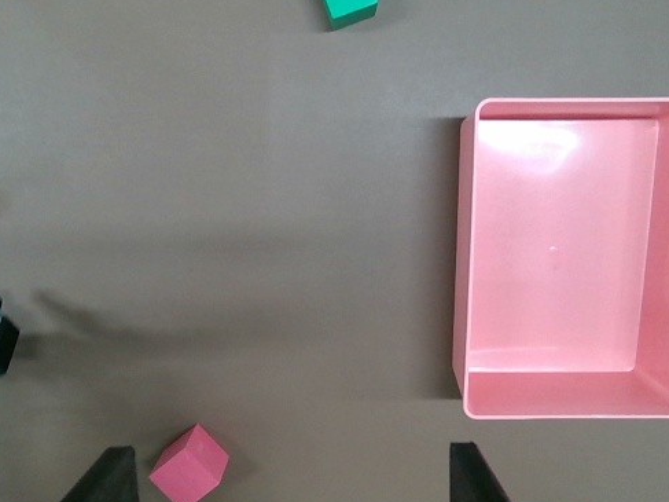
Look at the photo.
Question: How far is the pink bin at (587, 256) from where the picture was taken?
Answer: Around 62.4 centimetres.

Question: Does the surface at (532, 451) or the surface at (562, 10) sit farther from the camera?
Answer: It would be the surface at (532, 451).

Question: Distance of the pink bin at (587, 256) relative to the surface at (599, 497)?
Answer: It's about 31.7 centimetres.

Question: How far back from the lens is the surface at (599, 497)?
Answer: Its depth is about 67.6 centimetres.

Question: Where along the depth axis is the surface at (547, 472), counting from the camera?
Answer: Roughly 67.1 centimetres from the viewpoint.

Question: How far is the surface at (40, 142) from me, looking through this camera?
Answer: Close to 60.7 centimetres.

